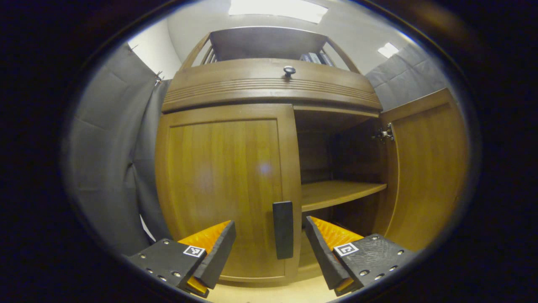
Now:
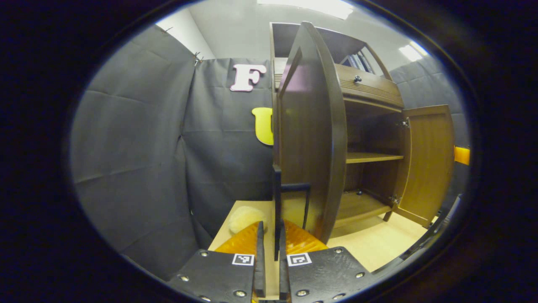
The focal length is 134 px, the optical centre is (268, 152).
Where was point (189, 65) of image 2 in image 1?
[148, 87]
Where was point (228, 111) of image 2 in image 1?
hidden
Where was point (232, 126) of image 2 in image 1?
hidden
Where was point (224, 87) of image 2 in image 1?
hidden
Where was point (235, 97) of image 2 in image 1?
hidden
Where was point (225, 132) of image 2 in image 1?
hidden
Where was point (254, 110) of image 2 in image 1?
hidden
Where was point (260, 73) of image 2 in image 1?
hidden
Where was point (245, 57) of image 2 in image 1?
hidden
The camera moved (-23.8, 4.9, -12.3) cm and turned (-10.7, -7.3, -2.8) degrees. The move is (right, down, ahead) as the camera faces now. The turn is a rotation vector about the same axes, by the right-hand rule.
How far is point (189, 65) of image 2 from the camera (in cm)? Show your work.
In image 1: (148, 87)
Lens distortion: too large to triangulate
Depth: about 78.4 cm
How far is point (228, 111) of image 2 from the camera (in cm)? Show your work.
In image 1: hidden, so can't triangulate
Depth: about 90.3 cm
